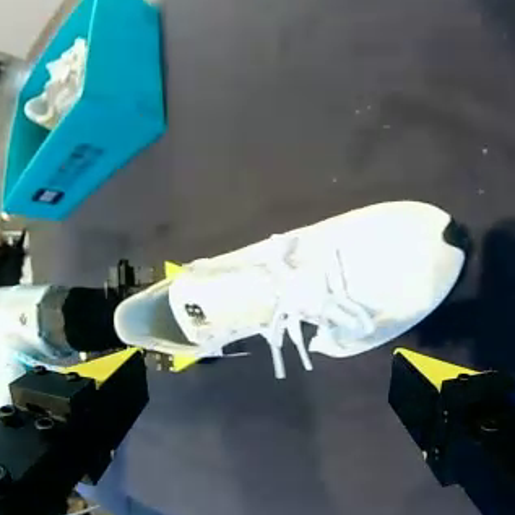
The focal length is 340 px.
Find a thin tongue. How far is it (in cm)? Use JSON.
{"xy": [231, 302], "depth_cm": 23.0}
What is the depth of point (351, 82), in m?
0.304
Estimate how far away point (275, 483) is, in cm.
29.9
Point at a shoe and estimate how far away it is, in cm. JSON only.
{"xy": [361, 273], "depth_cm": 21.3}
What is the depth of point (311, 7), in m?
0.339
